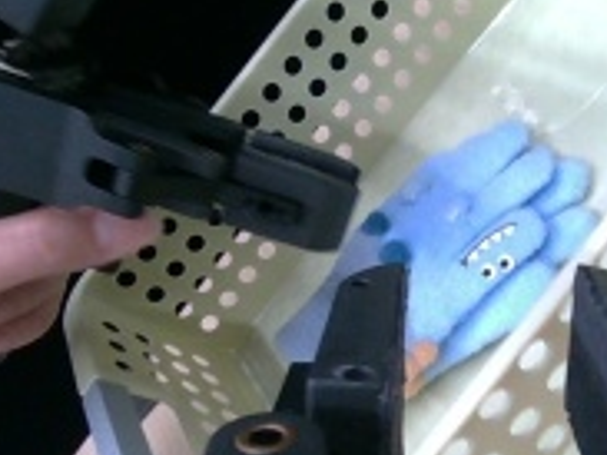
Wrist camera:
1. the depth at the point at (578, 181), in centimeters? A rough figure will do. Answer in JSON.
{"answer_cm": 26}
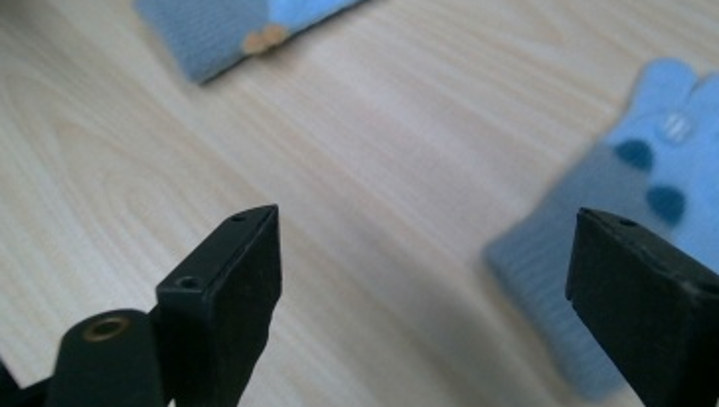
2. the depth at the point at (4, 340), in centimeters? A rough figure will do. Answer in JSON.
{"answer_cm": 16}
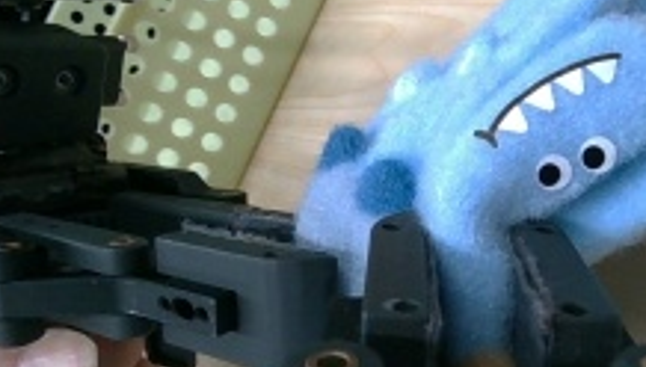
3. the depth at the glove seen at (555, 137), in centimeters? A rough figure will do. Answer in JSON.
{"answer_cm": 8}
